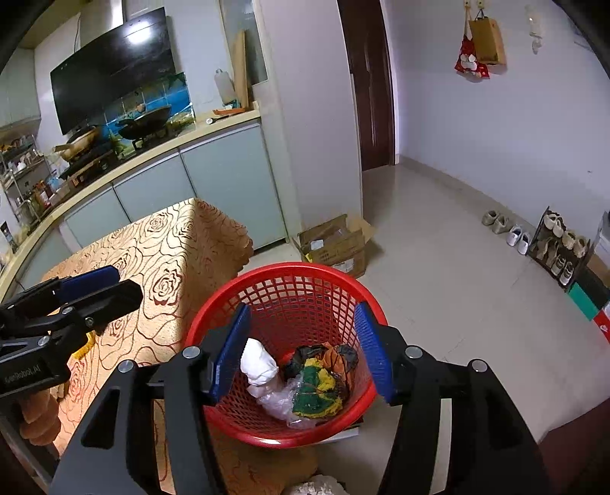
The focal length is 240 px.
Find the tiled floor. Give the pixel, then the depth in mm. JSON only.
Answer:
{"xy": [438, 273], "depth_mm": 1044}

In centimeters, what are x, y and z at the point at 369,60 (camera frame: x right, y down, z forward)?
(55.3, -158.6, 142.2)

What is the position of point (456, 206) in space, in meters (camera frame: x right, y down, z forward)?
(1.125, -0.323, 1.434)

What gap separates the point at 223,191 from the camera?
104.8cm

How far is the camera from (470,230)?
122.9 centimetres

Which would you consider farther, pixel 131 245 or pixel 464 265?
pixel 464 265

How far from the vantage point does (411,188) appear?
1694mm

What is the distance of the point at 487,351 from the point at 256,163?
1.34 meters

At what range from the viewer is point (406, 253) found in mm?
1191

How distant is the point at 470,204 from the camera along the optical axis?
143.0 centimetres

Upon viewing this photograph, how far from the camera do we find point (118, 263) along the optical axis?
13.76 inches

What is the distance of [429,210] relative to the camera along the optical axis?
1443 mm

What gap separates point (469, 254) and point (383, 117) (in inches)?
56.54

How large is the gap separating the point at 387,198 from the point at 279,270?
1541 mm

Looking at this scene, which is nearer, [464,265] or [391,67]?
[464,265]

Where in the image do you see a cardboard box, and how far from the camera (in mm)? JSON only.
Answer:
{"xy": [335, 244], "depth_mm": 962}

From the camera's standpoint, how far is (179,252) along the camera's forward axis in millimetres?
337

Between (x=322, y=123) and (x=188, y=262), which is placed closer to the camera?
(x=188, y=262)

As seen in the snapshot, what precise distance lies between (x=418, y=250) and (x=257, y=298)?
1134 millimetres
